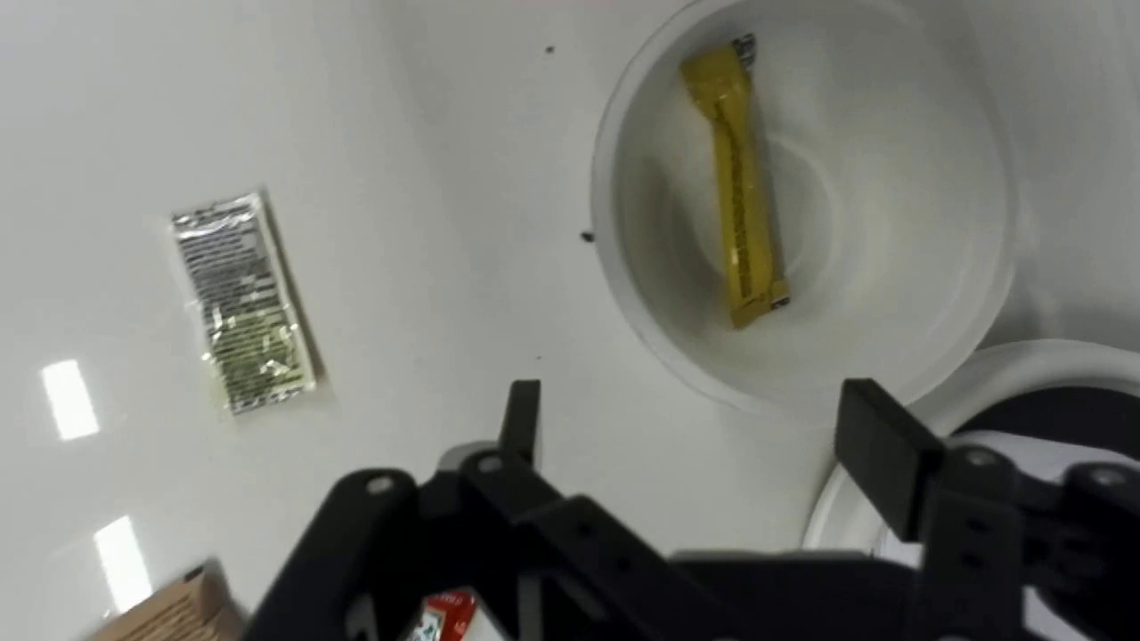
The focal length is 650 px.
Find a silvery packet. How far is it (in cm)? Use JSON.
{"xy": [246, 304], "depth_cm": 24.4}
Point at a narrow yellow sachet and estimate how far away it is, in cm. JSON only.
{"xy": [741, 186], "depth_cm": 26.1}
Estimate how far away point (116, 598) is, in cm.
24.1
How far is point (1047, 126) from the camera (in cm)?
29.6
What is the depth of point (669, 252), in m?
0.267
